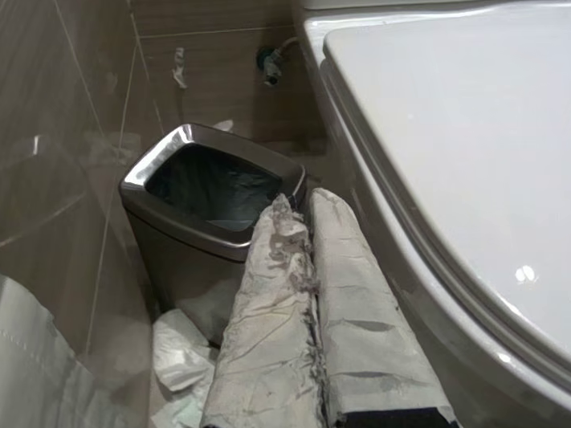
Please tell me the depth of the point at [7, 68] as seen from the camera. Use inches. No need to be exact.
18 inches.
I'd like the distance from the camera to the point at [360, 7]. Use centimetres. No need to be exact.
68 centimetres.
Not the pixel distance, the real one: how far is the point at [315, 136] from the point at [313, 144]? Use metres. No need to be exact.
0.02 metres.
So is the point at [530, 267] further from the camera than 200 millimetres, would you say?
Yes.
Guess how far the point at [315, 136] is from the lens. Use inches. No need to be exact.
47 inches.
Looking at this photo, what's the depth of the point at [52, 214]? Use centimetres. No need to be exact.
50 centimetres.
